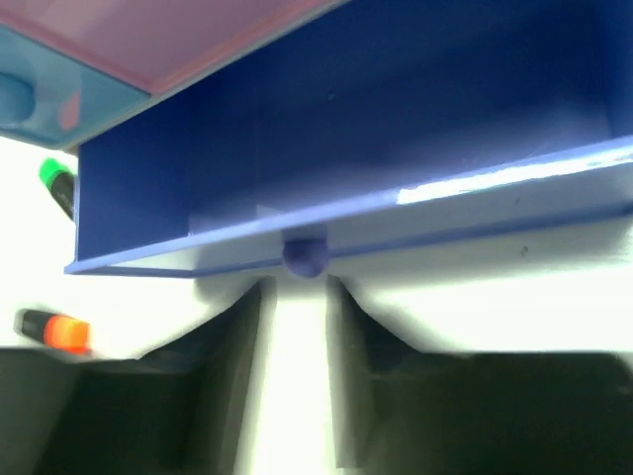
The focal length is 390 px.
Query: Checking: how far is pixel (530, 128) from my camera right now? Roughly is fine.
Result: 0.15 m.
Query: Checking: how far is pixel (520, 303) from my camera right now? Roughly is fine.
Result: 0.14 m.
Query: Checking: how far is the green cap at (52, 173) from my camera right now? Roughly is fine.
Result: 0.34 m.
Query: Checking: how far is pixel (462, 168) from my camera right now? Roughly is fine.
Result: 0.16 m.
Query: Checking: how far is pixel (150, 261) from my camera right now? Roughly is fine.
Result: 0.17 m.
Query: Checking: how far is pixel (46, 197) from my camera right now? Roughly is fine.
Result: 0.38 m.
